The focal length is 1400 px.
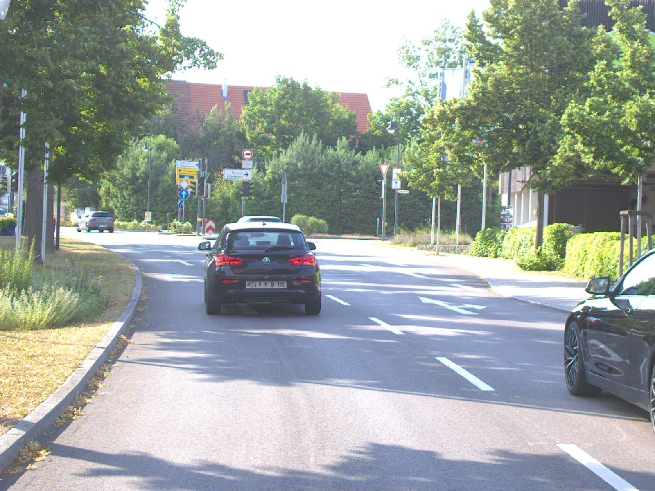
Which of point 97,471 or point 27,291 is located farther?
point 27,291

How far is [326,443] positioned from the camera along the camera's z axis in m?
9.46

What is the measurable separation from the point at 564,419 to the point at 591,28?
29.8 metres

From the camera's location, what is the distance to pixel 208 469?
8.55m

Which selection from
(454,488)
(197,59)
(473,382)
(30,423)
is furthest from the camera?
(197,59)

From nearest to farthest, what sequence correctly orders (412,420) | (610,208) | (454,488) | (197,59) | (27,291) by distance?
1. (454,488)
2. (412,420)
3. (27,291)
4. (197,59)
5. (610,208)

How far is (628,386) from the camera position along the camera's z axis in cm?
1159

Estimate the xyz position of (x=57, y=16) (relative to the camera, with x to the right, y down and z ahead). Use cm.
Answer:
(-425, -357, 2209)

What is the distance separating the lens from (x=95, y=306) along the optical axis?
19105 mm

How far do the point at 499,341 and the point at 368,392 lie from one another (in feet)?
18.0

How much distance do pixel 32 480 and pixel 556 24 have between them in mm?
33199

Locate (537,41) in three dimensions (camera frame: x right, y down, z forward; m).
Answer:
(5.59, -5.40, 37.27)

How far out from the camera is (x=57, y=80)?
66.7 feet

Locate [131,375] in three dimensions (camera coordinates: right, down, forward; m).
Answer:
(-1.91, 1.25, 13.67)

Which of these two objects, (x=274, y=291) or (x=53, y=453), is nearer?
(x=53, y=453)

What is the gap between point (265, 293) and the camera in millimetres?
20645

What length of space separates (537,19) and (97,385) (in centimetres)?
2686

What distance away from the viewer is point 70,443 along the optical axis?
968 centimetres

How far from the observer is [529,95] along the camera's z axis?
3772cm

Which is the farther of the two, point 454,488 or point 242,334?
point 242,334

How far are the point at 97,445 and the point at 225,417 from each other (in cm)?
163

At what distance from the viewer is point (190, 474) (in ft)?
27.3

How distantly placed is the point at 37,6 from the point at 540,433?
44.1ft
